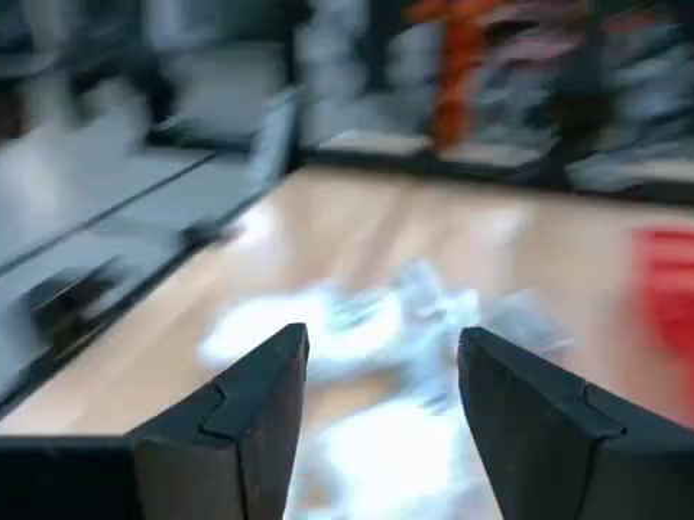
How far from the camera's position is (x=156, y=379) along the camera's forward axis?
0.32 m

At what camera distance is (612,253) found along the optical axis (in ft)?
1.58

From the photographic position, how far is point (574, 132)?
23.01 inches

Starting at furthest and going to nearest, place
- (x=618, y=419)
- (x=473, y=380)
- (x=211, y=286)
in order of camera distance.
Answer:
1. (x=211, y=286)
2. (x=473, y=380)
3. (x=618, y=419)

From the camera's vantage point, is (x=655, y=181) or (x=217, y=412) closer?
(x=217, y=412)

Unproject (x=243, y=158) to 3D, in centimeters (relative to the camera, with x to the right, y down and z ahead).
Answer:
(-16.6, -16.3, 74.3)

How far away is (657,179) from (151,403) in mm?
646

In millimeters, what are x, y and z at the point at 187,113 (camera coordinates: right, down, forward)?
(-261, -239, 753)

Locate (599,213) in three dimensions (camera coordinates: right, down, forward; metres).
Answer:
(0.300, -0.056, 0.565)

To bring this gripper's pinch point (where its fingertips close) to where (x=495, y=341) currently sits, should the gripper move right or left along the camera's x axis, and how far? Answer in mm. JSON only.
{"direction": "right", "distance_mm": 22}

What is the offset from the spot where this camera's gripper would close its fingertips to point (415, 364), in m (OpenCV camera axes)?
(0.040, 0.052, 0.211)

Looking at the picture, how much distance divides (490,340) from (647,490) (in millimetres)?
43

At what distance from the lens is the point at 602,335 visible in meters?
0.37

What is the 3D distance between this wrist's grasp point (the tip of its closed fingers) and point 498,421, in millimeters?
34

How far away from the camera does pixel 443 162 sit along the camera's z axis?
0.66 metres

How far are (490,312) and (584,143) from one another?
1.063 ft

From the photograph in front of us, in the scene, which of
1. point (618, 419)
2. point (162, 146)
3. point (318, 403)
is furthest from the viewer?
point (162, 146)

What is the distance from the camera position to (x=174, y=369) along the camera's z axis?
329mm

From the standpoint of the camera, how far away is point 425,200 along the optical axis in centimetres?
59.8

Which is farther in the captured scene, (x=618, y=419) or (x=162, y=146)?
(x=162, y=146)

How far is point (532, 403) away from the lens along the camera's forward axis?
0.232 ft

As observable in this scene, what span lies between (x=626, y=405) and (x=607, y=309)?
37.8 cm

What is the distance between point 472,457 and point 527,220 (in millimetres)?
358

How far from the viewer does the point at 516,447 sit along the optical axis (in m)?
0.08

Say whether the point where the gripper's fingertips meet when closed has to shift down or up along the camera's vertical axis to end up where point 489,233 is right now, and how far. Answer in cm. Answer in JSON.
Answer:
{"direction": "up", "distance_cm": 4.8}

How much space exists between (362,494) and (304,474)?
0.162 ft
